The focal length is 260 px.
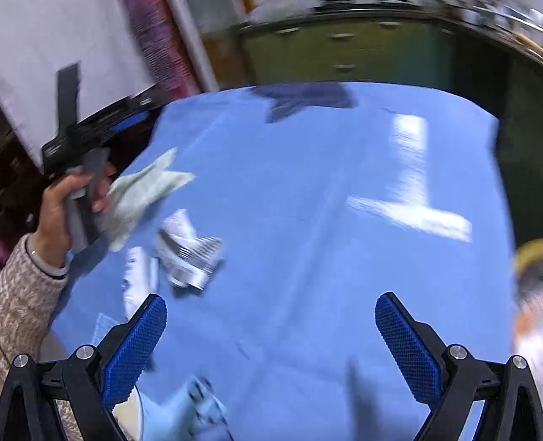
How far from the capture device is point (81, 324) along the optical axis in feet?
0.723

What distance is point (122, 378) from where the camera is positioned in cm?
6.3

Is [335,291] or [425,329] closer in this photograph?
[425,329]

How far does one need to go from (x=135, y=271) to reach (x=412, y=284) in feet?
0.758

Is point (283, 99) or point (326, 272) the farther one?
point (283, 99)

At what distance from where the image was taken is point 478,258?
0.543ft

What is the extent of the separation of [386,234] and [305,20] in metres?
1.630

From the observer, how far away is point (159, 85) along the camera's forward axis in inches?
45.44

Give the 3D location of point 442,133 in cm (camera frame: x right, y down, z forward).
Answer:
(22.4, -11.5, 27.3)

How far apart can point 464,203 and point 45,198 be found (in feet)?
1.459

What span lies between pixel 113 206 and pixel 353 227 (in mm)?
348

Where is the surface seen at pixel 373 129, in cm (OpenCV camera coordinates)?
(13.3, -12.0, 30.9)

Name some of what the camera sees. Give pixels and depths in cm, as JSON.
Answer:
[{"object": "crumpled silver wrapper", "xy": [190, 256], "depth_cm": 21.5}, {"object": "blurred light-blue wrapper", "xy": [202, 413], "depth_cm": 14.2}, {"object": "blue-cloth table", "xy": [312, 210], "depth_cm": 24.6}, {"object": "white tube", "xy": [137, 278], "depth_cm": 20.4}]

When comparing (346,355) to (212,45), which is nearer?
(346,355)

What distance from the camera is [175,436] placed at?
13.0cm

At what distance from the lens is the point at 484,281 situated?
15.2cm

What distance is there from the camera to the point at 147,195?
1.129 ft

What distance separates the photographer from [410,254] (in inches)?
7.47
